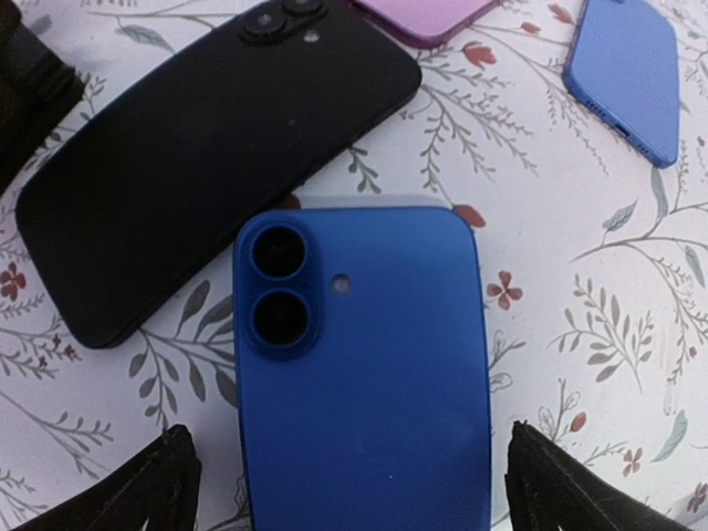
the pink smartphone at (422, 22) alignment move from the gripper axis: Right 1.1 inches; up 4.6 inches.
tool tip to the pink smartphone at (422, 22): 6.0 inches.
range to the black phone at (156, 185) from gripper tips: 3.8 inches.
